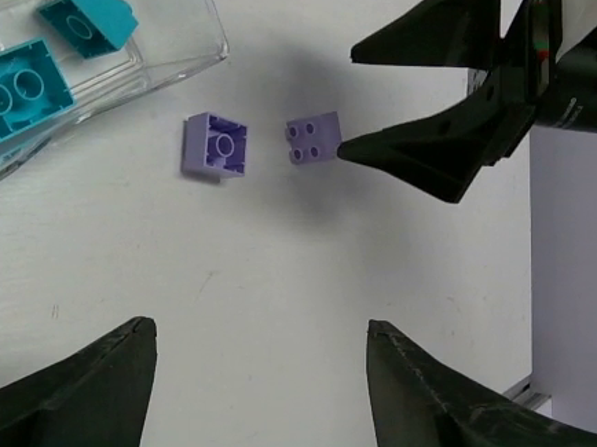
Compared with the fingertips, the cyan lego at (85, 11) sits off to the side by eighty-two millimetres to the left.
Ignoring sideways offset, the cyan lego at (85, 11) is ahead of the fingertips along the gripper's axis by one hundred fifty-nine millimetres.
